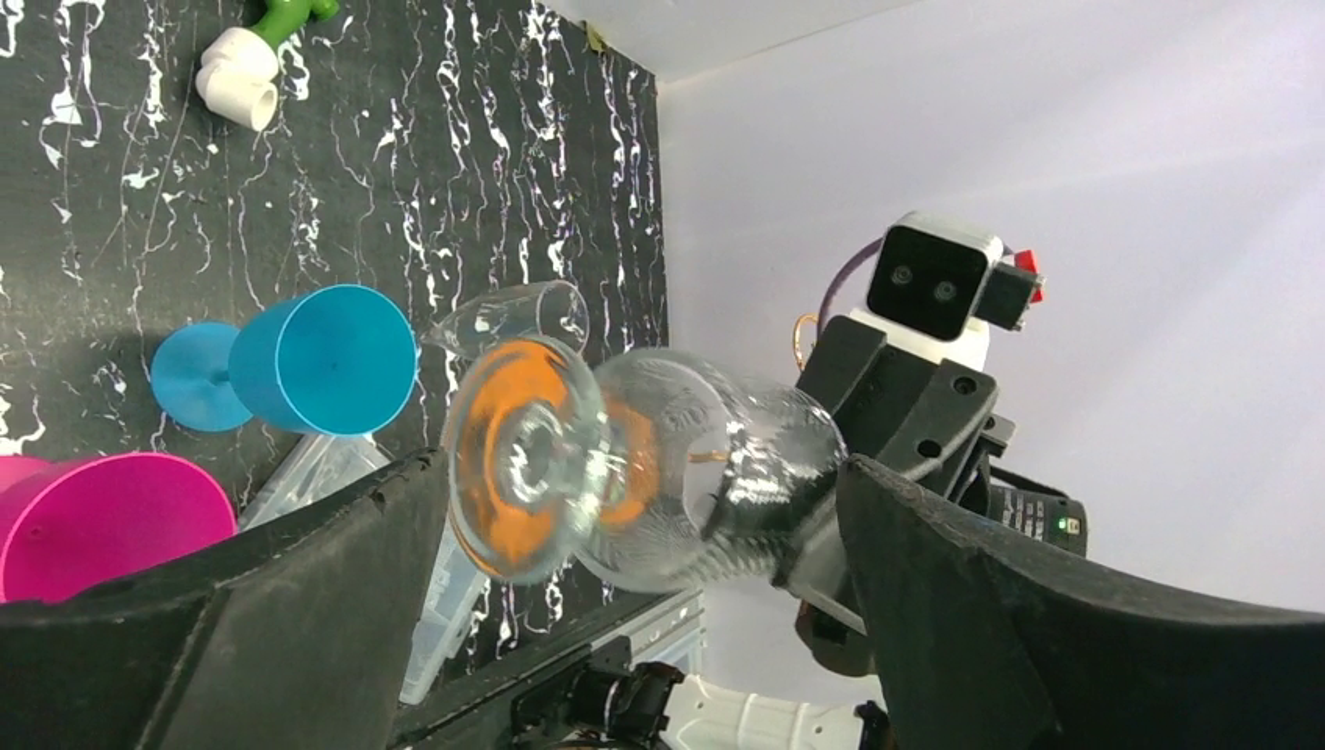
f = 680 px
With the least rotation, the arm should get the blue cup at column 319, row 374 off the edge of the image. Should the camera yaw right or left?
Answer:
Right
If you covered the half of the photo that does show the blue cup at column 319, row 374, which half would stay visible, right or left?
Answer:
Right
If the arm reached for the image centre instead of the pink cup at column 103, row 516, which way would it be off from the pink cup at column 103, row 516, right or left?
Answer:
Right
